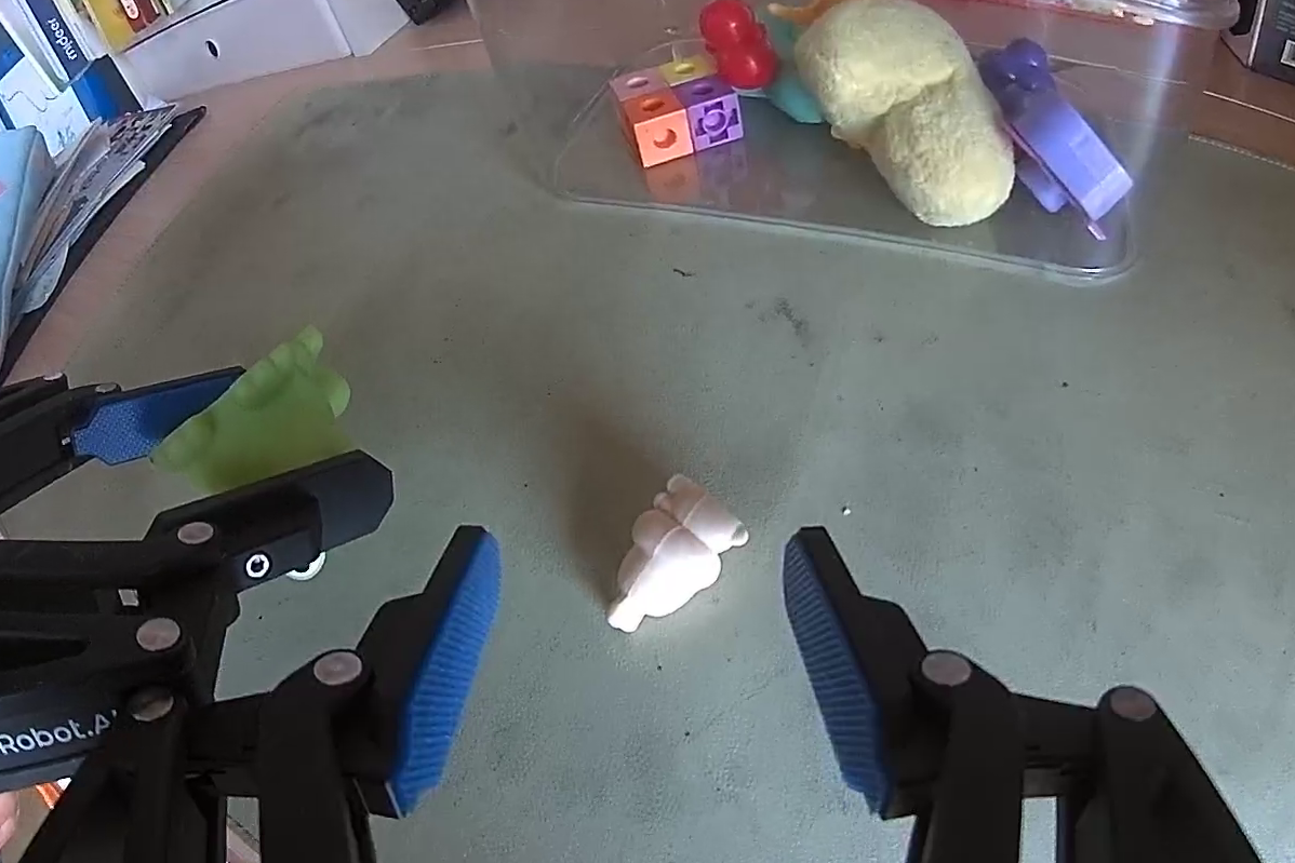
- Is the small pale figurine more than 0.8 centimeters wide, edge to edge?
- yes
- dist the purple toy located at (1069, 164) to the yellow plush located at (895, 81) (centimetres)?
- approximately 5.5 centimeters
